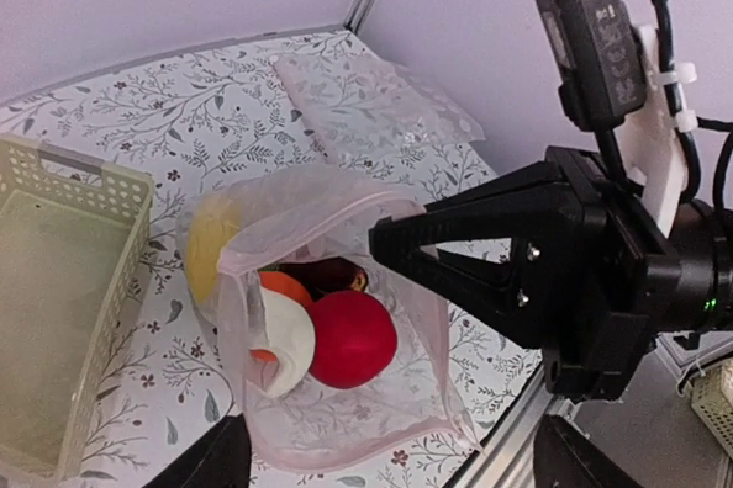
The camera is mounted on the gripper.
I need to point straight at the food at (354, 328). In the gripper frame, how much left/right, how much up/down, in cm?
2.6 centimetres to the left, 9.8 centimetres down
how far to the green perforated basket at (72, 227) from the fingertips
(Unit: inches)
17.6 inches
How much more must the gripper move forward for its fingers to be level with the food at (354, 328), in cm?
16.5 centimetres
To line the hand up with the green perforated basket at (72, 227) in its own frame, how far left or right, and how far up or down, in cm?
34.9 centimetres to the left, 7.1 centimetres down
